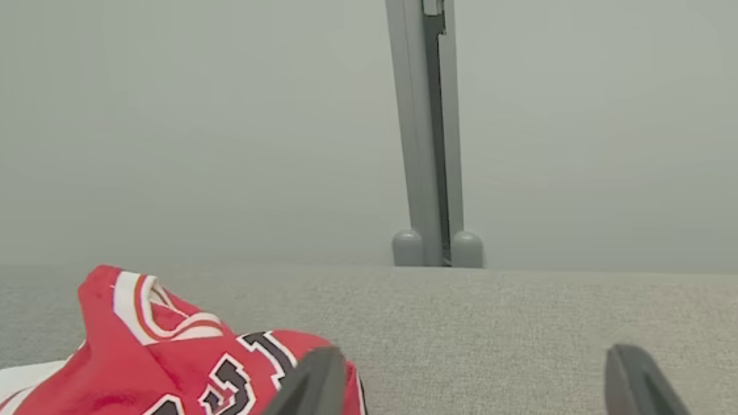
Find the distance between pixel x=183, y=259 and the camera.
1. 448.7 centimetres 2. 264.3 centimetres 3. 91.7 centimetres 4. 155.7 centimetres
3.
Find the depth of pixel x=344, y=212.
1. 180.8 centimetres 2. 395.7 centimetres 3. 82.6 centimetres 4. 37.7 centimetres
3.
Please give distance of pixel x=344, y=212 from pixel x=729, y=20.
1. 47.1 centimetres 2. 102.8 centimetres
1.
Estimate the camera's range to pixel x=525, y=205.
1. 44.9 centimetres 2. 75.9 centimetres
2.
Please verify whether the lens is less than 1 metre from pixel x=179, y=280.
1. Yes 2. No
1.
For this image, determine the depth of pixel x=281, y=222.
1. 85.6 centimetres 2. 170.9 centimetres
1.
